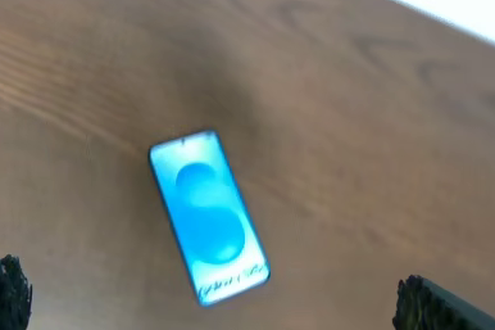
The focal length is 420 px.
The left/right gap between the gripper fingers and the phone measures 0.6 cm right.
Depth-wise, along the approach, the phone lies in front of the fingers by 24.6 cm.
